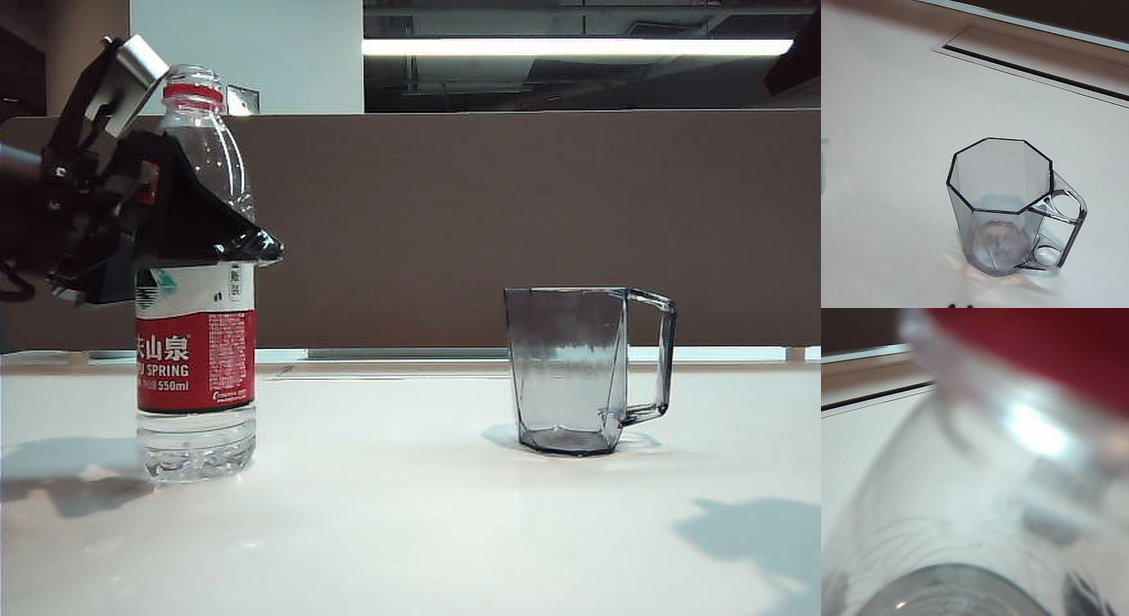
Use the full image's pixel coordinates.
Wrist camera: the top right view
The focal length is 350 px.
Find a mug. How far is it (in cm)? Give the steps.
Position in the image: (998, 200)
Edge pixels: (1001, 138), (1035, 269)
Size in pixels = √((1035 − 1001)² + (269 − 138)²) = 135 px
Real size ≈ 12.0 cm
Depth = focal length × real size / size in pixels = 350 × 12.0 / 135 = 31.1 cm
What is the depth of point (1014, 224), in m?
0.25
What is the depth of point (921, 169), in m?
0.40
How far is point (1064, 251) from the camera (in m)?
0.29
